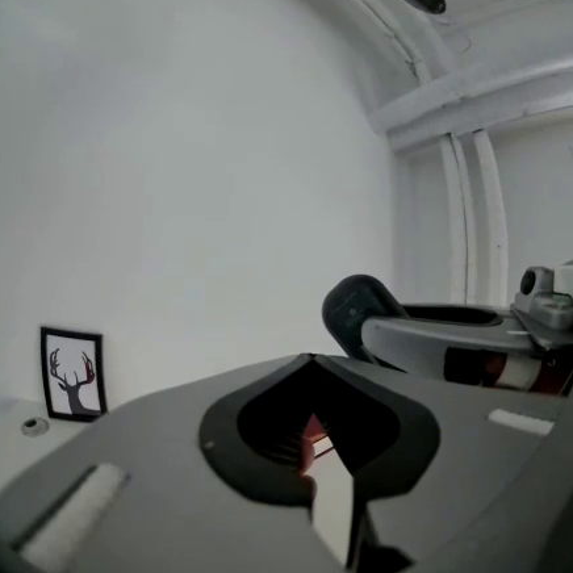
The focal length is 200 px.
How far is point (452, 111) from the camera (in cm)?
79.1
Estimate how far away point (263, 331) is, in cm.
56.2
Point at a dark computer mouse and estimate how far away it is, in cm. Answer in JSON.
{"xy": [356, 312], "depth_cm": 14.2}
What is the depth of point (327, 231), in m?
0.742
